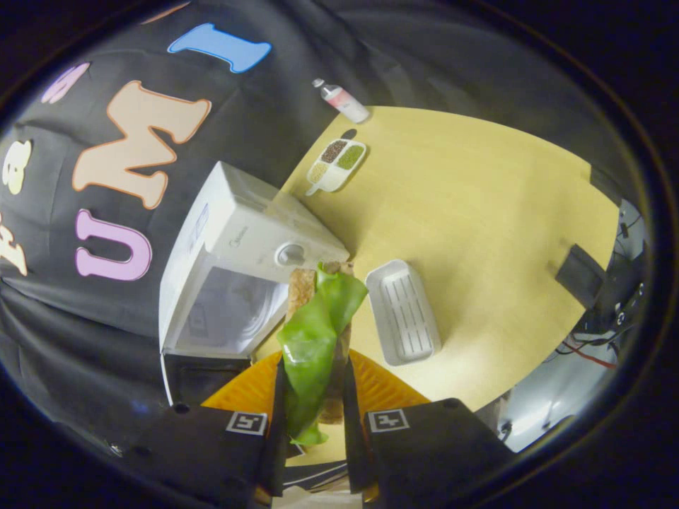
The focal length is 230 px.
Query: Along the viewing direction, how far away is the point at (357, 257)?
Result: 421mm
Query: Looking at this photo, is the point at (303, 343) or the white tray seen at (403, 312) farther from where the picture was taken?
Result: The white tray seen at (403, 312)
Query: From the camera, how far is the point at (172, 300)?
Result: 303mm
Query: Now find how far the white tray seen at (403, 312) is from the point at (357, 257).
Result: 148mm
